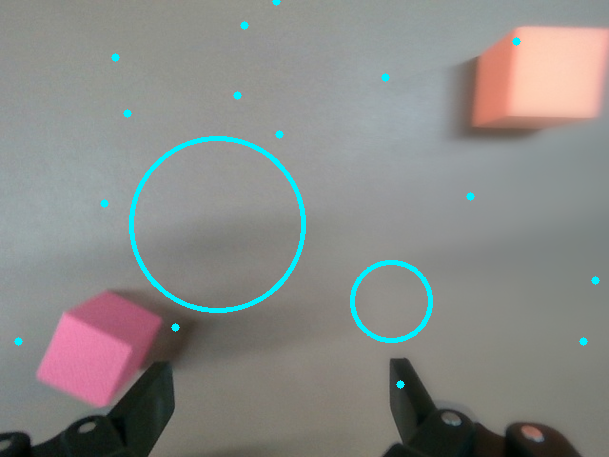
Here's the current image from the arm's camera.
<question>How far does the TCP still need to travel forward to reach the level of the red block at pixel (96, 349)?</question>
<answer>4.8 inches</answer>
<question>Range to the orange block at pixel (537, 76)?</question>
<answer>10.2 inches</answer>
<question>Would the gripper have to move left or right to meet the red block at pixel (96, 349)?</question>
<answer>left</answer>
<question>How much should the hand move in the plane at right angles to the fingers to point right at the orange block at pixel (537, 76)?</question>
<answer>6.9 inches right, then 6.2 inches up</answer>
